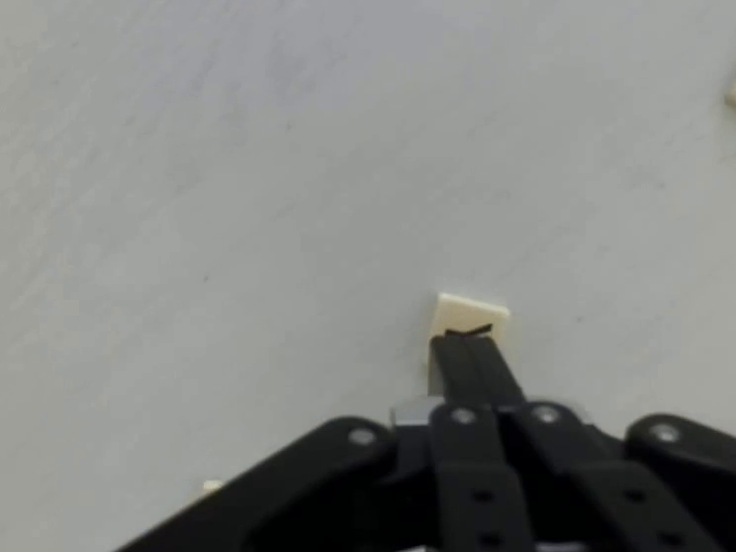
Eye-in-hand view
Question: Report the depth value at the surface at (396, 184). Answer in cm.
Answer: ~18.1cm.

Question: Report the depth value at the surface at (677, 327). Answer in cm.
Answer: ~18.8cm.

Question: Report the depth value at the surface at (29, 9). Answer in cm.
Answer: ~17.4cm.

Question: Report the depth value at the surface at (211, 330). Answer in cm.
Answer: ~18.5cm.

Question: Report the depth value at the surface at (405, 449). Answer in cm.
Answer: ~12.7cm.

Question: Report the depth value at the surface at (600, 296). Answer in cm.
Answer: ~18.6cm.

